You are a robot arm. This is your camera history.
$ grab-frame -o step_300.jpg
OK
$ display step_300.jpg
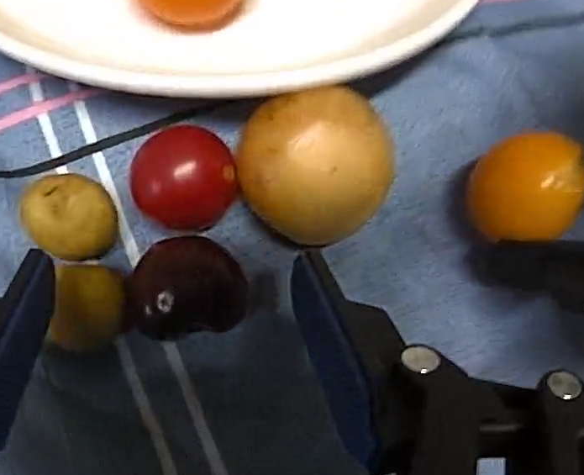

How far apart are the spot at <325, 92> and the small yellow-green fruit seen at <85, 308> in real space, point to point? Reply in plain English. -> Straight-line distance, the spot at <325, 92> to the small yellow-green fruit seen at <85, 308>: 8.8 centimeters.
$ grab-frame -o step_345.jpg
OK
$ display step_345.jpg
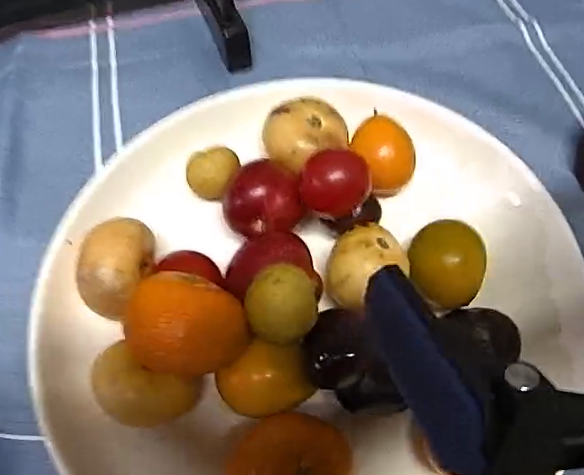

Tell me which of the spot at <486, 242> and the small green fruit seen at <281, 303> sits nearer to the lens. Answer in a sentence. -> Measured from the camera, the closer of the spot at <486, 242> and the small green fruit seen at <281, 303> is the small green fruit seen at <281, 303>.
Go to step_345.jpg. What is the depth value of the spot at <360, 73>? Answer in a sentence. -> The range from the camera to the spot at <360, 73> is 31.9 centimeters.
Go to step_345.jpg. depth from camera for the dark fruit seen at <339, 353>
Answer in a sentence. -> The camera depth at the dark fruit seen at <339, 353> is 18.8 centimeters.
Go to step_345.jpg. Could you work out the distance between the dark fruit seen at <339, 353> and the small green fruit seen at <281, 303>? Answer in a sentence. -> In the real scene, the dark fruit seen at <339, 353> and the small green fruit seen at <281, 303> are separated by 2.9 centimeters, point to point.
